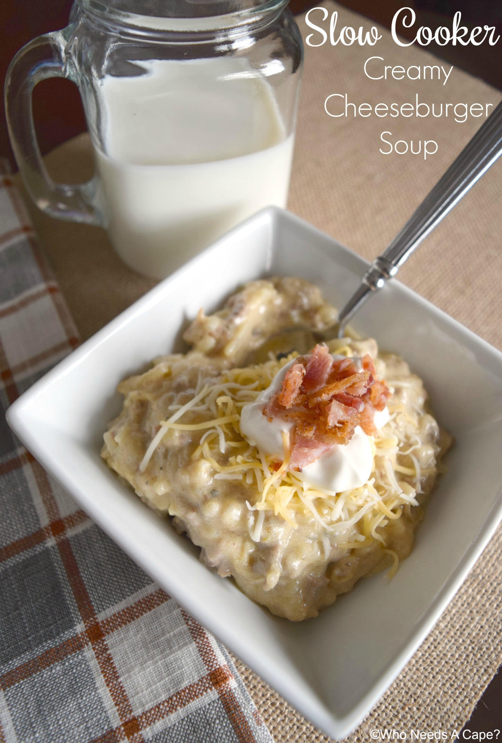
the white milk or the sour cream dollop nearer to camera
the sour cream dollop

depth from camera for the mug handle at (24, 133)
34.0 cm

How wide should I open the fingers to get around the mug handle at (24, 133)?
3.6 cm

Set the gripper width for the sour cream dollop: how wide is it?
4.8 cm

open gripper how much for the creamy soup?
10.8 cm

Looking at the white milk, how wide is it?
8.6 cm

